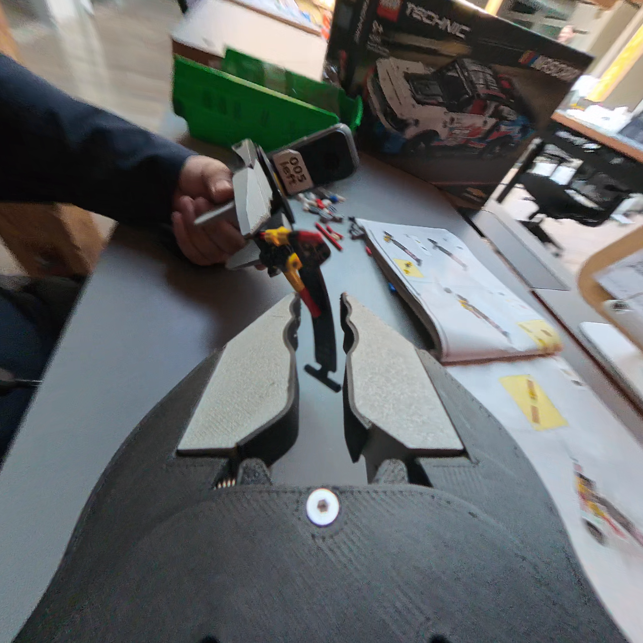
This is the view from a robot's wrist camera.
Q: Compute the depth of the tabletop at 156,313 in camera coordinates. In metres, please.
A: 0.242 m
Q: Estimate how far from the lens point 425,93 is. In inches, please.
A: 21.4 in
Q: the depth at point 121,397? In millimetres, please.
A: 192 mm
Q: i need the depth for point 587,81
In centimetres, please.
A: 369.6 cm
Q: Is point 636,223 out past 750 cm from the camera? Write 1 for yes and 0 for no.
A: 0
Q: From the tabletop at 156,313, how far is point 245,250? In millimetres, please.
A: 100 mm
